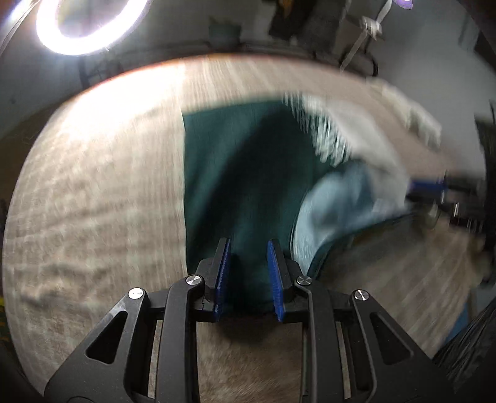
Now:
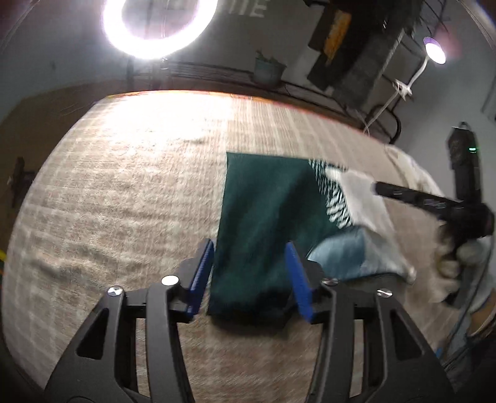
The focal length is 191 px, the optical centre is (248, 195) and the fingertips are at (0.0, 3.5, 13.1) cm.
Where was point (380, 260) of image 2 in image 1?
[393, 201]
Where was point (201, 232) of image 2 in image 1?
[165, 214]
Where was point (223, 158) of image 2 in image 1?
[181, 124]
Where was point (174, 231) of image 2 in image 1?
[134, 220]
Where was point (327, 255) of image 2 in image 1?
[326, 202]
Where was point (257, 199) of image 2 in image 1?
[223, 152]
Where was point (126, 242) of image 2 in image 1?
[88, 248]
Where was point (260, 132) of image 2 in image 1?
[221, 87]
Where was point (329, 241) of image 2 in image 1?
[325, 183]
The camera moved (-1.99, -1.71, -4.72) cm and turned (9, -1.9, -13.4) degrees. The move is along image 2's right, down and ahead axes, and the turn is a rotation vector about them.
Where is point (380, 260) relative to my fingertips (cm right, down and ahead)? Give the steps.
Match in image 1: (393, 201)
Lens distortion: too large to triangulate
Depth ≈ 20.0 cm
Right of the camera ≈ 17.7 cm
Down from the camera ≈ 8.7 cm
From the fingertips = (right, down, depth) - fingertips = (17.7, 8.7, 20.0) - (0.0, 3.5, 13.1) = (17.7, 5.2, 6.9) cm
Between the fingers? no
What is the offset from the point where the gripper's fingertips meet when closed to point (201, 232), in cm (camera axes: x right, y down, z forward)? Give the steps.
Match in image 1: (165, 214)
Lens distortion: too large to triangulate
Depth ≈ 19.5 cm
Right of the camera ≈ -5.0 cm
Down from the camera ≈ 3.9 cm
From the fingertips = (right, down, depth) - fingertips = (-5.0, 3.9, 19.5) - (0.0, 3.5, 13.1) = (-5.0, 0.4, 6.4) cm
Between the fingers? no
